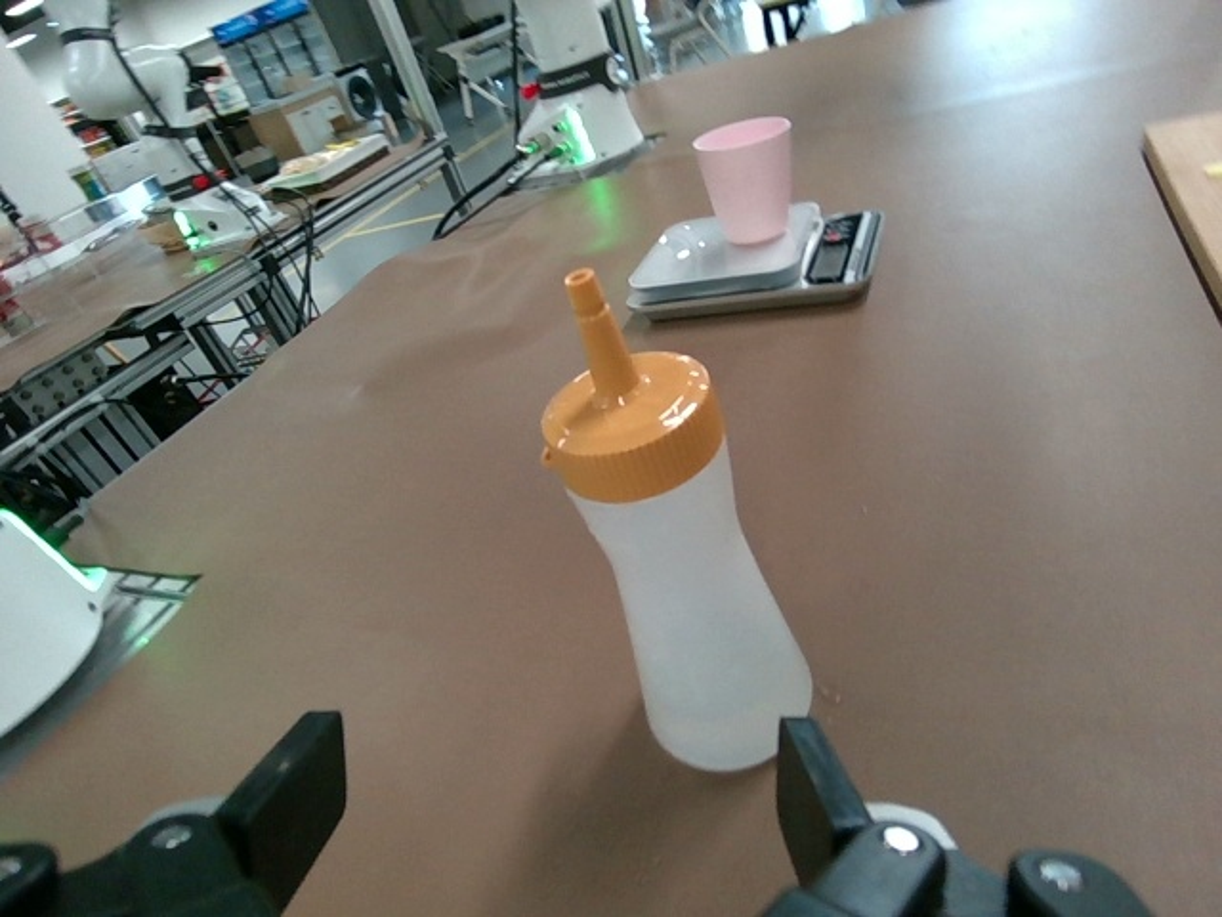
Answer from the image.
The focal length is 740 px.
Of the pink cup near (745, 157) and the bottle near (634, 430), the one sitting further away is the pink cup.
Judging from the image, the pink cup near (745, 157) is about 9.9 centimetres long.
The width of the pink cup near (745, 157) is 6.7 centimetres.
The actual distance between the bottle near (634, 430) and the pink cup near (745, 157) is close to 43.2 centimetres.
